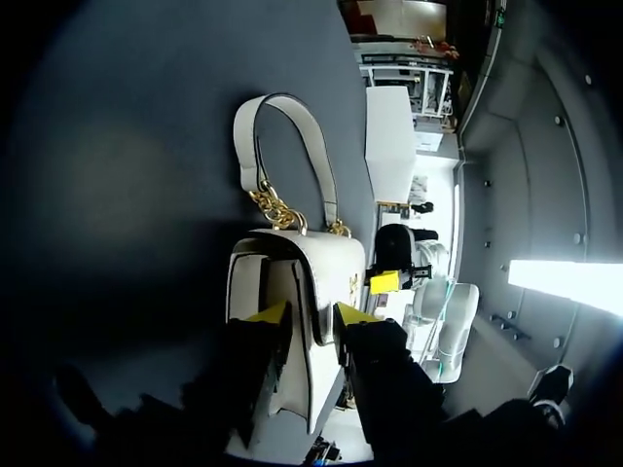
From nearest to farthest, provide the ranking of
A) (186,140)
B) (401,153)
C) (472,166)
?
(186,140)
(401,153)
(472,166)

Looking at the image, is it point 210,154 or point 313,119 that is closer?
point 210,154

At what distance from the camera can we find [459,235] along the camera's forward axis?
4.331m

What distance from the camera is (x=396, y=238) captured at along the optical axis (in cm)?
33.2

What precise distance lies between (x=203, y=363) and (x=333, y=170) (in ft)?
0.920

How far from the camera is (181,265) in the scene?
0.086 m

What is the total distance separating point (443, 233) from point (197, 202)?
5965mm

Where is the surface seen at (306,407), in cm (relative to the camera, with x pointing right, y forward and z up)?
(-0.3, 8.5, -9.9)

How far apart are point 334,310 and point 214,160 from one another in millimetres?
106

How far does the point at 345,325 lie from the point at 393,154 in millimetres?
551

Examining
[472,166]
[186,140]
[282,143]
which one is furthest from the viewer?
[472,166]

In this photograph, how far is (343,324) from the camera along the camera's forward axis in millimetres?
89

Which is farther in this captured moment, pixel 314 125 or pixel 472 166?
pixel 472 166

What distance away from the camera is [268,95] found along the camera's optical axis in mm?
108

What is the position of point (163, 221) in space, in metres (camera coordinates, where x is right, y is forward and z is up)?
(-0.066, 0.075, 0.005)

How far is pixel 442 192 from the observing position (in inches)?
188.31

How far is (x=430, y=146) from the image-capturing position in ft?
13.322

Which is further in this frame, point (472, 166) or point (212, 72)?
point (472, 166)

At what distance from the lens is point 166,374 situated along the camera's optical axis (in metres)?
0.069

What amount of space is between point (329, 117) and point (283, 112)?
5.22 inches

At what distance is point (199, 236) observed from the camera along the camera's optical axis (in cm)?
9.6

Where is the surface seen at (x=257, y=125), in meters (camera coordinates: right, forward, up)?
(-0.037, 0.127, 0.074)

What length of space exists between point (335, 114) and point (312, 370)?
1.058ft
